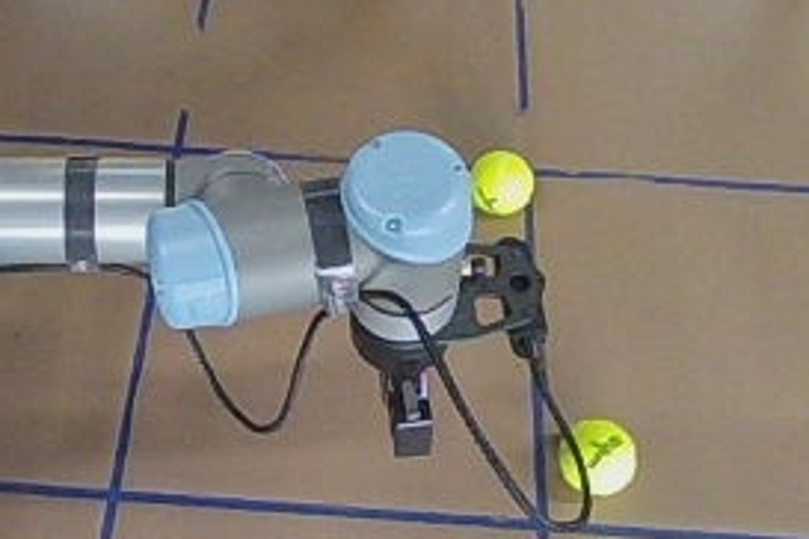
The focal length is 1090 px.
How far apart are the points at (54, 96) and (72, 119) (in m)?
0.047
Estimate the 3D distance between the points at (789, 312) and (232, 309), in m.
0.729
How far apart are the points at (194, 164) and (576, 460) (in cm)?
47.8
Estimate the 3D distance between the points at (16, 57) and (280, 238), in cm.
80.5
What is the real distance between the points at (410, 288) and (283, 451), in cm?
43.7
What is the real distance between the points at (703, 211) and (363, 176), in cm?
70.4
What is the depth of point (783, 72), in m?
1.318
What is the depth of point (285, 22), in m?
1.365
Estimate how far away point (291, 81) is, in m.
1.310
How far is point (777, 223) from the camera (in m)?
1.194
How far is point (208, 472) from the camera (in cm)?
103.4
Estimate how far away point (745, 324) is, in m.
1.123
